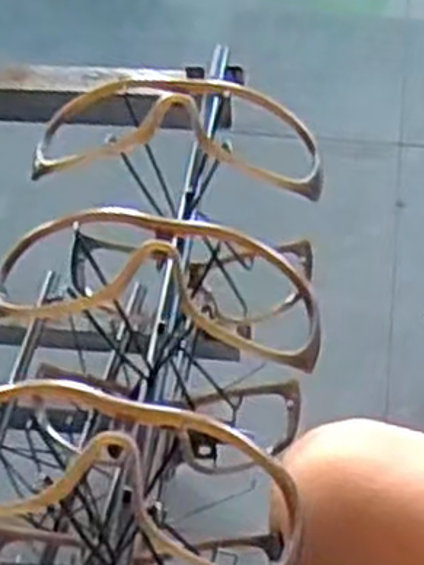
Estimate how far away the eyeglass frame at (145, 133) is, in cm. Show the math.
Edges: (35, 144), (323, 167)
Actual size ≈ 13.3 cm
Size in pixels = sqrt((323 - 35)^2 + (167 - 144)^2) = 289 px
Focal length ≈ 990 px
Depth = focal length * actual size / size in pixels = 990 * 13.3 / 289 = 45.6 cm
